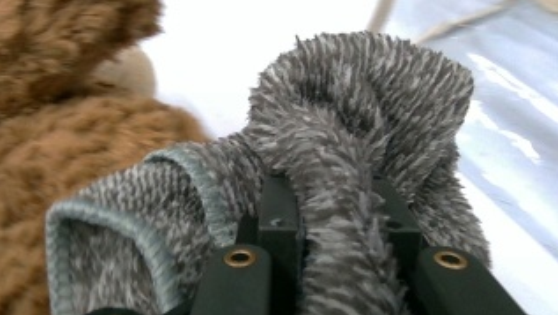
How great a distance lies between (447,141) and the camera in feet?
0.38

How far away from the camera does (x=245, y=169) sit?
110 mm

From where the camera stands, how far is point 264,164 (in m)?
0.11

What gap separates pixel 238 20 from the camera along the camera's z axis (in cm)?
40.6

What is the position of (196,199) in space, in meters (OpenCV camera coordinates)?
(-0.022, 0.011, 0.101)

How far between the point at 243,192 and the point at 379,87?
51mm

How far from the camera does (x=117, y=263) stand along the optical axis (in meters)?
0.10

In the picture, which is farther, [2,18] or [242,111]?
[242,111]

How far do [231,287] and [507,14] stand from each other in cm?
39.5

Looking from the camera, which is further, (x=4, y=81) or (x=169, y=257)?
(x=4, y=81)

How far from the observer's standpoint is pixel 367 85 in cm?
11.4

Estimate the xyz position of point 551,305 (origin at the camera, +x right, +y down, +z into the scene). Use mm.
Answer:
(137, 74, 186)

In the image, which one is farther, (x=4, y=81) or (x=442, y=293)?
(x=4, y=81)

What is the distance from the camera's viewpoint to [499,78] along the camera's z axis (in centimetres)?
29.9

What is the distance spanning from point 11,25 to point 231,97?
164 millimetres

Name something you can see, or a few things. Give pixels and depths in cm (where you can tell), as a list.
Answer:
- bag (546,124): 26.2 cm
- bear (9,134)
- cloth (352,134)

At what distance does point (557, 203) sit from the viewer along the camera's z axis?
0.22 meters

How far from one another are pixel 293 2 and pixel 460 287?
40.2 cm
